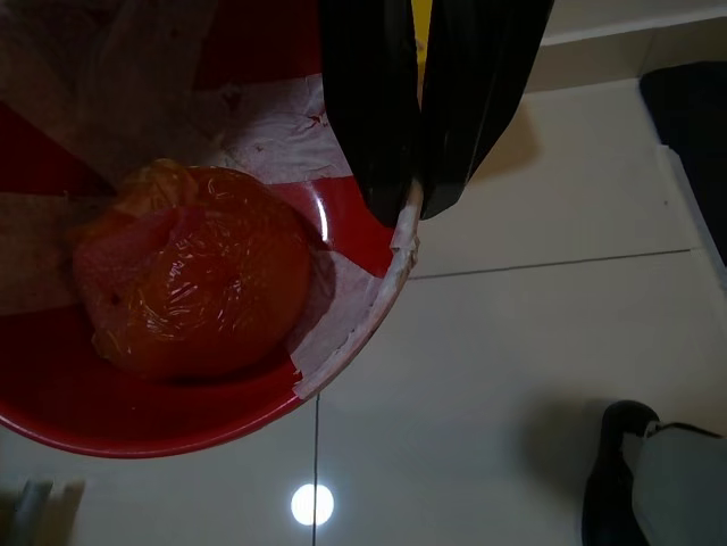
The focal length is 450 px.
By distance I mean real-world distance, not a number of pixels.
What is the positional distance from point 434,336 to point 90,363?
1.648ft

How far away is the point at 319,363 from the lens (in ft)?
0.383

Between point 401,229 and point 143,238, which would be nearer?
point 401,229

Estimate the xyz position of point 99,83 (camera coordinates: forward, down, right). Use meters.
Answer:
(0.154, -0.068, -0.091)

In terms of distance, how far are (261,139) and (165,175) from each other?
41 millimetres

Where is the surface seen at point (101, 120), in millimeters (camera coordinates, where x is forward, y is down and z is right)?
(159, -57, -93)

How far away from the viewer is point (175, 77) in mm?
157

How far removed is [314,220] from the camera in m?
0.154

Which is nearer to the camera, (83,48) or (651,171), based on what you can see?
(83,48)

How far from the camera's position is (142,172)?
0.451 ft

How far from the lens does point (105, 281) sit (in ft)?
0.417

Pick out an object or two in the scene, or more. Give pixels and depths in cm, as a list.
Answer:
- tiles [312,502]: 55.9 cm

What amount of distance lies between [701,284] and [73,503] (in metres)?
0.863

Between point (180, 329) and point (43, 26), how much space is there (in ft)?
0.363

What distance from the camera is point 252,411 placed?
9.8 cm

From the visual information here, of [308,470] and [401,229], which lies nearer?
[401,229]

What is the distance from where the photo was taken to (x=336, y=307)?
0.434 ft

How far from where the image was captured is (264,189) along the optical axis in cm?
13.8
